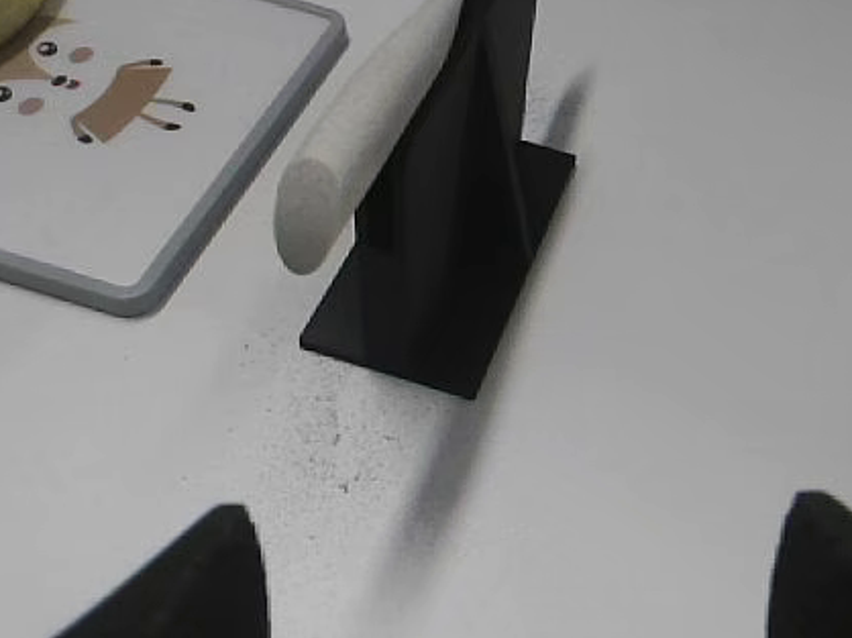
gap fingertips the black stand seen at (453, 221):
30 centimetres
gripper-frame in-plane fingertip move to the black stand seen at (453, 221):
2 centimetres left, 4 centimetres down
